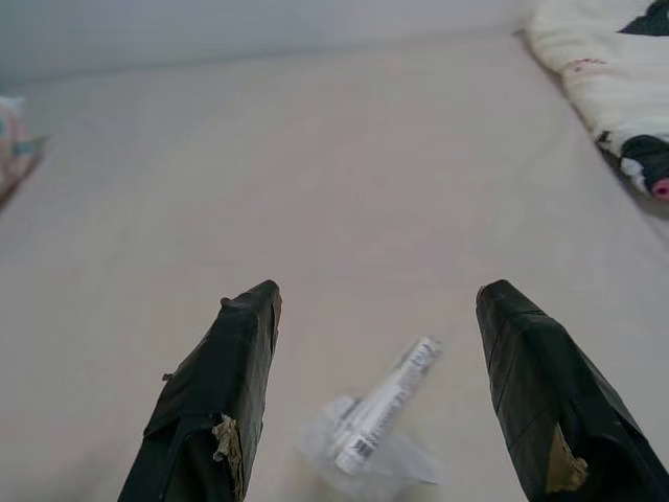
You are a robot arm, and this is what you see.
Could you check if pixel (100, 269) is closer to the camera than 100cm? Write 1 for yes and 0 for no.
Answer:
1
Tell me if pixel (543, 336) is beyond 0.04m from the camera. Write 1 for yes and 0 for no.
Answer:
1
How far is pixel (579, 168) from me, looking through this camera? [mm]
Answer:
Approximately 538mm.
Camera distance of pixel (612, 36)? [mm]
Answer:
Approximately 646mm.
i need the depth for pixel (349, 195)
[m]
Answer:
Approximately 0.568m.
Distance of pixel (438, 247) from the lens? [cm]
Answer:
Approximately 48.9cm.
